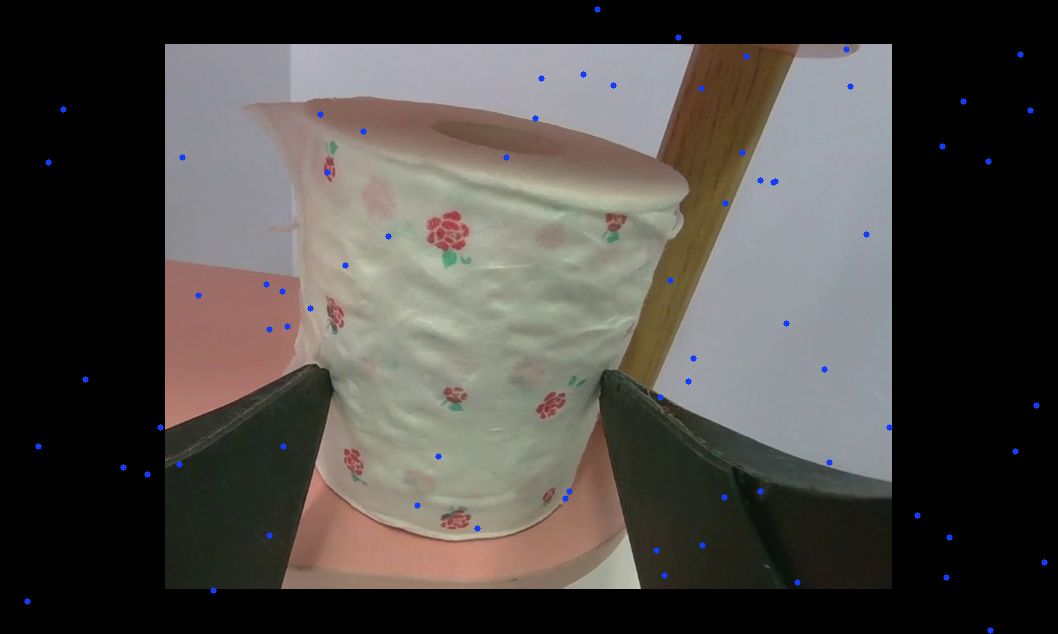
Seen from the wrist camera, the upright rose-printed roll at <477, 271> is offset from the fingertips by 0.5 cm to the right.
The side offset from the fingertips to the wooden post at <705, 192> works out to 8.0 cm to the right.
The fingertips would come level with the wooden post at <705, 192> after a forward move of 5.6 cm.
